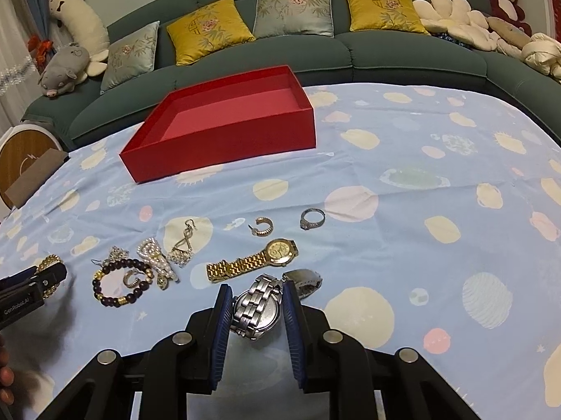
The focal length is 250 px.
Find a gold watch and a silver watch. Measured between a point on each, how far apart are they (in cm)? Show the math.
Gold watch: pixel (279, 253), depth ≈ 18.8 cm
Silver watch: pixel (256, 310), depth ≈ 11.9 cm
Difference across the image ≈ 2.7 cm
Depth difference = 18.8 - 11.9 = 6.9 cm
Distance = √(difference across the image² + depth difference²) = √(2.7² + 6.9²) = 7.4 cm
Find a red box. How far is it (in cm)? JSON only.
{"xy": [227, 111], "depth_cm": 41.1}
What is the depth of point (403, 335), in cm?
12.6
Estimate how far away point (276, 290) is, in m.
0.130
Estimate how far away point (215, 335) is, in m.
0.083
